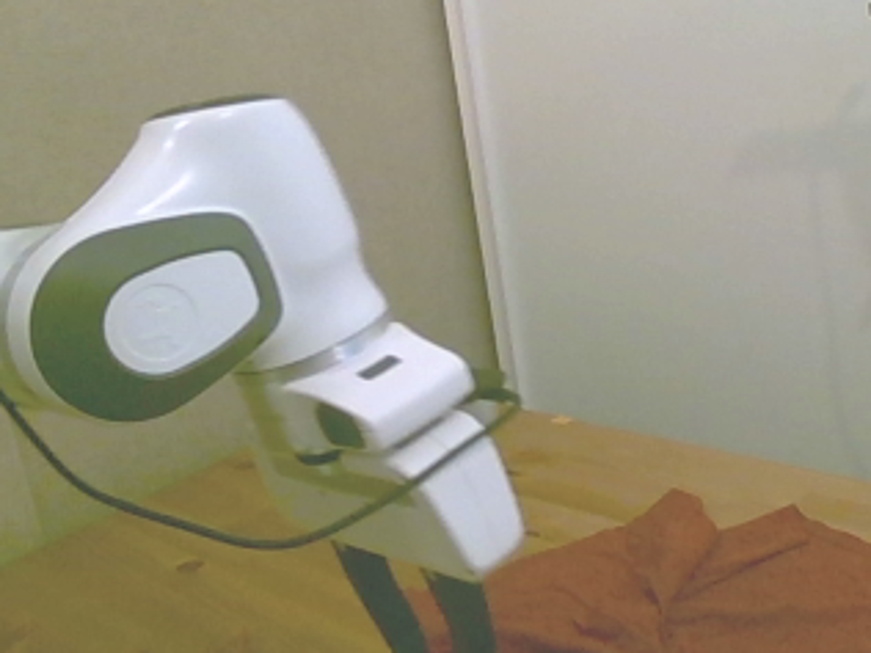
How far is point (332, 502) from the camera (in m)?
0.594
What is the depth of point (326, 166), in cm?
53.5
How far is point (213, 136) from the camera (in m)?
0.498
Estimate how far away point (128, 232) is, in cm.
46.0
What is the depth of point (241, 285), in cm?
48.3
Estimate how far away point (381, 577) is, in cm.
62.3
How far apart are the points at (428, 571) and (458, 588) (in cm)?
1.8
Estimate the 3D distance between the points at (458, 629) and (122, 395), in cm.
22.2
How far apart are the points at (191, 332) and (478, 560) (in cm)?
17.0
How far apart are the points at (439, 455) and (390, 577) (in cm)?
15.7
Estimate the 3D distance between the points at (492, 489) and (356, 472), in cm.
8.6
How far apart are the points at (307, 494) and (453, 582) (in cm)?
10.8
